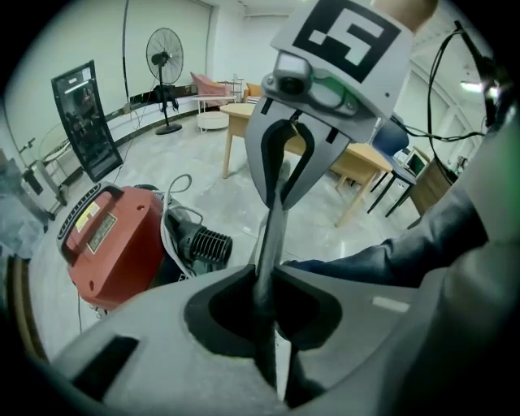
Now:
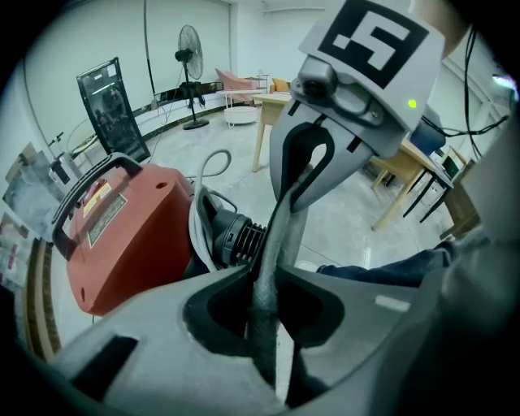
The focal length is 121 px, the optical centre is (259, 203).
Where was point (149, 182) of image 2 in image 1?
[131, 204]
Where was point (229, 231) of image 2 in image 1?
[187, 235]
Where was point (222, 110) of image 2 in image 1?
[195, 114]
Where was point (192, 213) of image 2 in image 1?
[162, 225]
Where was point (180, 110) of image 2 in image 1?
[153, 115]
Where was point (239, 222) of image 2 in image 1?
[195, 228]
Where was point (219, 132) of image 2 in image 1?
[192, 137]
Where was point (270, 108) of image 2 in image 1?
[236, 120]
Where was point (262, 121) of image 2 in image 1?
[229, 131]
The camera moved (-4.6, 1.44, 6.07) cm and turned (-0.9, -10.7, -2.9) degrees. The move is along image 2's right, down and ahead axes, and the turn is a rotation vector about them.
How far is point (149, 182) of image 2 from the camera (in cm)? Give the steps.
Match in image 1: (131, 204)
Lens distortion: too large to triangulate
Depth ~ 10.1 cm
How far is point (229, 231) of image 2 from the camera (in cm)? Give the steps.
Match in image 1: (187, 235)
Lens distortion: too large to triangulate
Depth ~ 11.8 cm
